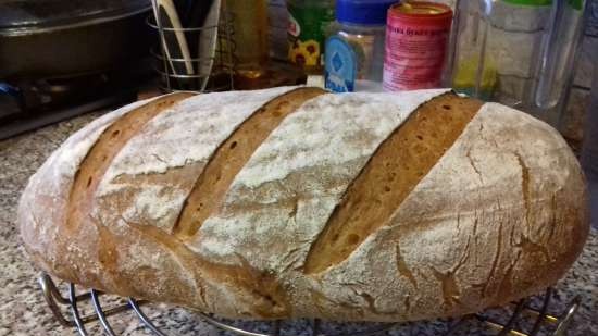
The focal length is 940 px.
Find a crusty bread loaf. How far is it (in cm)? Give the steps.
Pixel: (310, 204)
Endpoints: (23, 204), (584, 204)
Size in pixels = 584 − 23 = 561 px
True size ≈ 38.1 cm
Distance from the camera = focal length × true size ÷ size in pixels = 940 × 38.1 ÷ 561 = 63.8 cm
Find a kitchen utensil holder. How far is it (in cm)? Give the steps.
Pixel: (196, 78)
Endpoints: (153, 60), (234, 56)
Size in pixels = √((234 − 153)² + (60 − 56)²) = 81 px
True size ≈ 8.4 cm
Distance from the camera = focal length × true size ÷ size in pixels = 940 × 8.4 ÷ 81 = 97.5 cm
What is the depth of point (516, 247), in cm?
62.4
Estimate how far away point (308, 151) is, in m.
0.64
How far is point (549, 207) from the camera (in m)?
0.63
